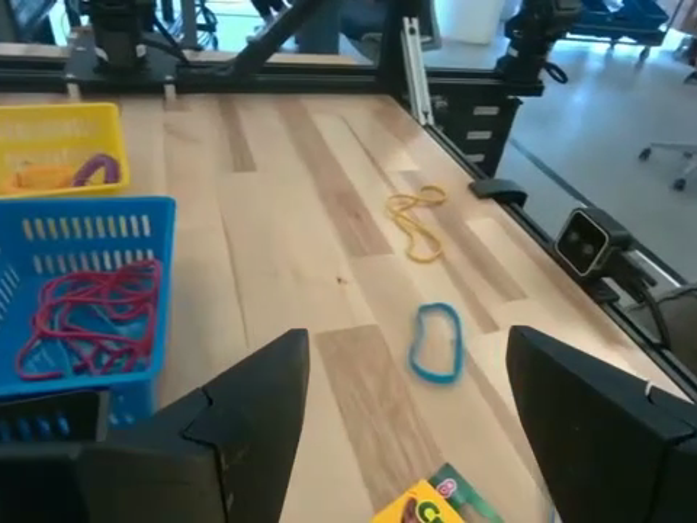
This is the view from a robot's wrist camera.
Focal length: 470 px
What's the sideways correction so the jaws line up with the yellow basket at (28, 146)? -> The side offset from the fingertips to the yellow basket at (28, 146) works out to 0.309 metres left.
What's the sideways correction so the jaws line up with the blue basket at (5, 314)? -> The side offset from the fingertips to the blue basket at (5, 314) works out to 0.235 metres left.
Please estimate how far the blue basket at (5, 314) lies ahead of the gripper tips along its pointing axis. -> Projected onto the approach axis, the distance from the fingertips to the blue basket at (5, 314) comes to 0.160 metres.
What's the depth to the yellow basket at (28, 146)? -> The estimated depth of the yellow basket at (28, 146) from the camera is 0.403 metres.
